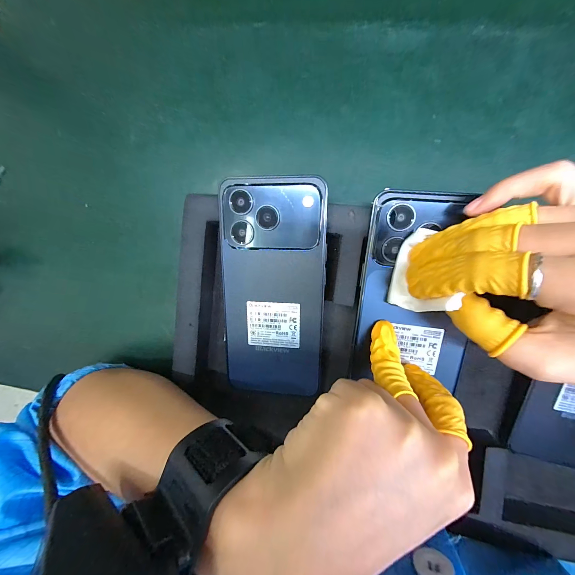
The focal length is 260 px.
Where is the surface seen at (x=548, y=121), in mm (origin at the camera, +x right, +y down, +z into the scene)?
(189, -120, 186)

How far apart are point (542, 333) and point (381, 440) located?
85mm

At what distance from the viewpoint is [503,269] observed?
0.104 meters

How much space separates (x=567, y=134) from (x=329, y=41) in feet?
0.620

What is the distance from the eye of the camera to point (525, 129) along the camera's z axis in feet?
0.613

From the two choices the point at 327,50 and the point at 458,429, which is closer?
the point at 458,429

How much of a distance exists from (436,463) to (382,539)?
0.110 ft

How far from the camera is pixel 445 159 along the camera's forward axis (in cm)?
19.6

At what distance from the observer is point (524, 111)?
187mm

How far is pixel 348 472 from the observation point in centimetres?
9.5

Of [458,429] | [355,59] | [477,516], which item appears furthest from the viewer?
[355,59]

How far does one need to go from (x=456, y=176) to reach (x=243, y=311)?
7.48 inches

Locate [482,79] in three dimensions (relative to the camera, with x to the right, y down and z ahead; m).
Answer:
(0.144, -0.154, 0.190)

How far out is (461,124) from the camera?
0.634 ft

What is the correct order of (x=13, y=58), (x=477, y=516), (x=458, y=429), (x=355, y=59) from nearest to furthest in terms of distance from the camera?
(x=458, y=429), (x=477, y=516), (x=355, y=59), (x=13, y=58)

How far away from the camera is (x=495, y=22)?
0.605 ft

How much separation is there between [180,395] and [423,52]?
0.303m

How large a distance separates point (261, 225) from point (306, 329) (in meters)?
0.082

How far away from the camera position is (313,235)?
175mm

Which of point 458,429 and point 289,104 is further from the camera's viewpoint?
point 289,104

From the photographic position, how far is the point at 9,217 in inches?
10.95

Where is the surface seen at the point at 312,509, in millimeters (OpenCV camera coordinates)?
(9, 79, 92)

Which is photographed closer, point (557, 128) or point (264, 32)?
point (557, 128)
